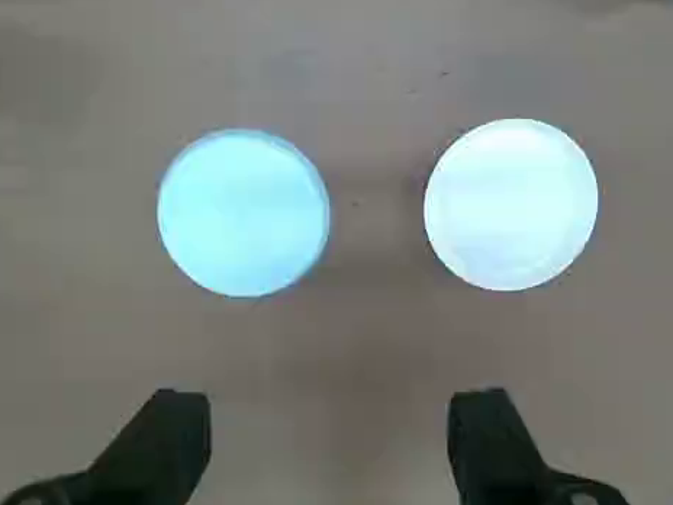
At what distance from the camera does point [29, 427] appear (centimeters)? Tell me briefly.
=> 68.0 centimeters or so.
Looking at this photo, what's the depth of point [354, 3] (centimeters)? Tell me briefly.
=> Somewhere near 54.2 centimeters.
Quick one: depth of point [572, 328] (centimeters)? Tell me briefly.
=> 63.4 centimeters from the camera.
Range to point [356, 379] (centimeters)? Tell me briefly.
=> 65.6 centimeters, roughly.
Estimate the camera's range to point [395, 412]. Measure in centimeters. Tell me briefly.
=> Point [395, 412] sits about 66.8 centimeters away.
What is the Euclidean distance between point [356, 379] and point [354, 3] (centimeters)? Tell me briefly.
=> Roughly 40.9 centimeters in a straight line.
